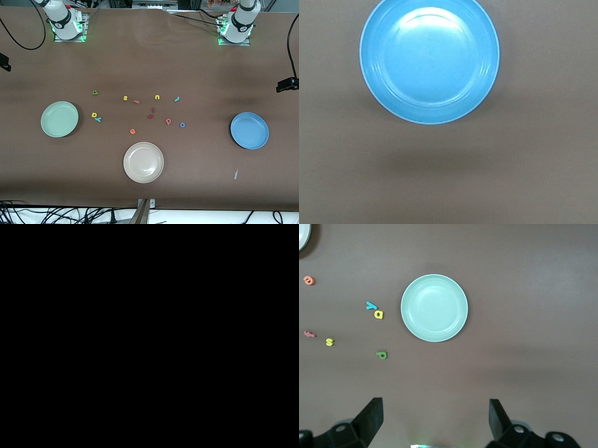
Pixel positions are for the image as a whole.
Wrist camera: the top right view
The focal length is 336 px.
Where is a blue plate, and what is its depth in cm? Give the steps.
Pixel: (428, 53)
Opposite edges: (359, 53), (500, 53)
Apparent span = 500 − 359 = 141 px
Actual span ≈ 19.9 cm
Distance = focal length × actual span / apparent span = 336 × 19.9 / 141 = 47.4 cm
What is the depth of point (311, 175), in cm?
53.6
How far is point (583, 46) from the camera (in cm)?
50.1
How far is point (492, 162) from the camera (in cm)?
54.4
